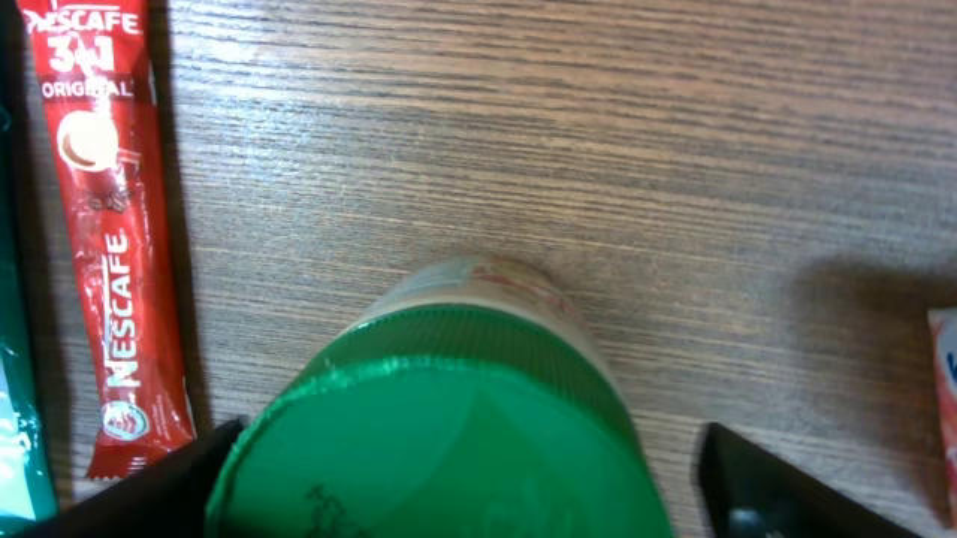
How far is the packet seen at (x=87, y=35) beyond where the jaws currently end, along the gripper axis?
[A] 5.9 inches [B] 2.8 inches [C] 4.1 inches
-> [B]
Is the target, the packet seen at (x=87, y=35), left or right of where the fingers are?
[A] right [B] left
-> [B]
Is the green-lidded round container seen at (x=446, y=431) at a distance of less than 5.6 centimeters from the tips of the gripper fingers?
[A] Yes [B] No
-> [A]
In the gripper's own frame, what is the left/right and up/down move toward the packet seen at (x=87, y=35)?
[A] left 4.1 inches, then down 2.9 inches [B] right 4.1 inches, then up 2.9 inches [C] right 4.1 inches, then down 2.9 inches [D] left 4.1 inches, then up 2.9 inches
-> [D]
